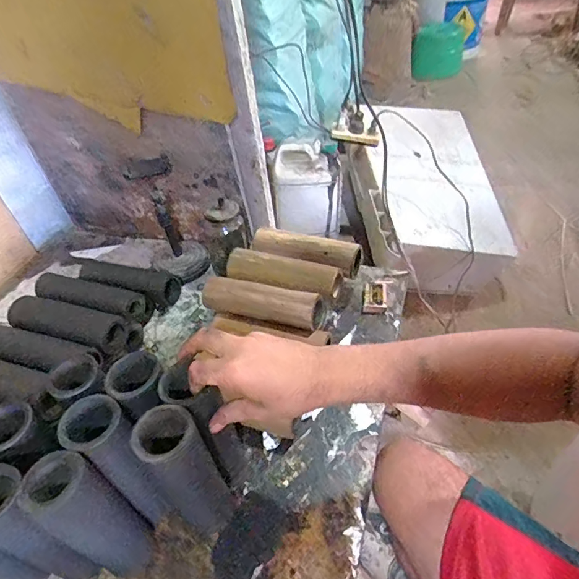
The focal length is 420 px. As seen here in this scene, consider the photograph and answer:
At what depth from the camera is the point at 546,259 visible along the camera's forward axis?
3.810ft

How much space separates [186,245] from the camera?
2.625 feet

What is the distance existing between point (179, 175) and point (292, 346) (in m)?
0.477

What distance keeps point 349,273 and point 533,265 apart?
797 mm

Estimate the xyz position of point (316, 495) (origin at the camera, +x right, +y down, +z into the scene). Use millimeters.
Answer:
(31, 235, 478)

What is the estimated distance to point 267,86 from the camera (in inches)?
43.18

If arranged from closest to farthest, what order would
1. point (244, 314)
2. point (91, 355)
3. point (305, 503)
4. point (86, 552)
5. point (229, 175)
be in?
point (86, 552) → point (305, 503) → point (91, 355) → point (244, 314) → point (229, 175)

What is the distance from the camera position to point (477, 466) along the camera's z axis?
100.5 cm

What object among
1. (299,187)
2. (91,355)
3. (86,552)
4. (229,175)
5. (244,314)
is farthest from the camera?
(299,187)

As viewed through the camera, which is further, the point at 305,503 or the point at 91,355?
the point at 91,355

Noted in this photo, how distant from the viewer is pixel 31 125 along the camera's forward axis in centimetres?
76.4

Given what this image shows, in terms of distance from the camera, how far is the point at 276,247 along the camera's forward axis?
0.670m

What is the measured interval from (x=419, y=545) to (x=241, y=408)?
29.5cm

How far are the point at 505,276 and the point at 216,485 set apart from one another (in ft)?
3.371

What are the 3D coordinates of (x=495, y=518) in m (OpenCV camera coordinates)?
(0.228, 0.252, 0.461)

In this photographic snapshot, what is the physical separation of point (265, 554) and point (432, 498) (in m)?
0.204

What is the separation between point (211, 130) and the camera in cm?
65.4

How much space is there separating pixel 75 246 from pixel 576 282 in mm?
1301

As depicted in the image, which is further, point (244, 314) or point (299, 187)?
point (299, 187)

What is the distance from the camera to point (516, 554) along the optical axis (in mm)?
424

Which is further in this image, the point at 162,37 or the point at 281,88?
the point at 281,88

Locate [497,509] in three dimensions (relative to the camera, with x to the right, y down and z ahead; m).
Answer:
(0.234, 0.248, 0.471)

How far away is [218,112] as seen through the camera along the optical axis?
0.634 m
